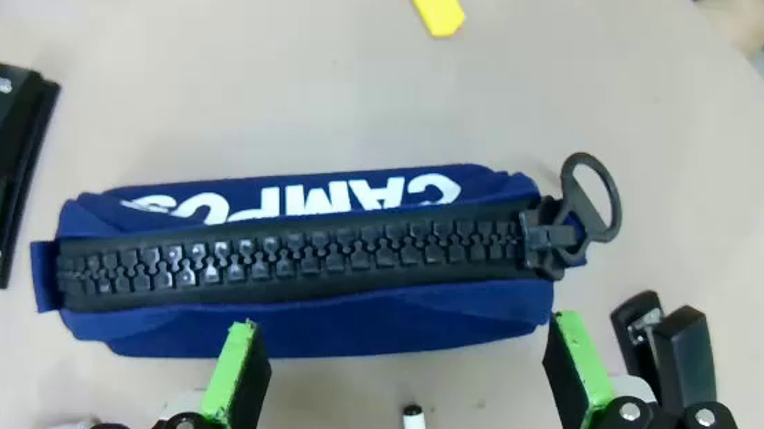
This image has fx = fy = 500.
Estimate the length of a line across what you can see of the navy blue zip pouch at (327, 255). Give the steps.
Actual size ≈ 8.0 cm
Opposite edges: (322, 175), (334, 355)
Apparent size = √((334 − 322)² + (355 − 175)²) = 180 px
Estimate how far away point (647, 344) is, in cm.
24.4
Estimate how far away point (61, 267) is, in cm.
17.4
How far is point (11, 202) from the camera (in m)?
0.214
